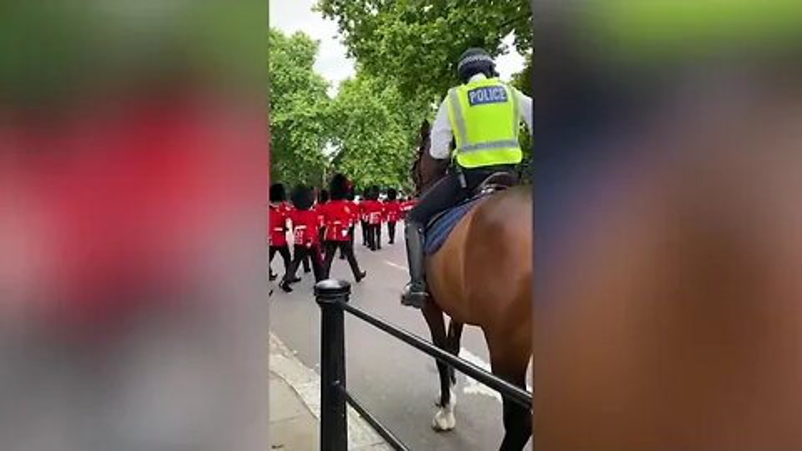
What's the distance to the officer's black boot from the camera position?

4.51 m

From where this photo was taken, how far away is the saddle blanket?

4.21 m

